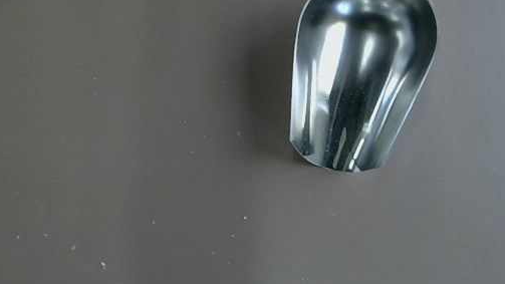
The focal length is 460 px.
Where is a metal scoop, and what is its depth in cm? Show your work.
Location: (363, 82)
Edges: (306, 3), (434, 12)
Size in the image = sqrt((434 - 306)^2 + (12 - 3)^2) = 128 px
Physical size: about 8.9 cm
Depth = focal length * physical size / size in the image = 460 * 8.9 / 128 = 32.0 cm
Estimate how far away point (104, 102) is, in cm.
37.1
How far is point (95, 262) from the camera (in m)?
0.352
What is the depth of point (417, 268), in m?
0.337
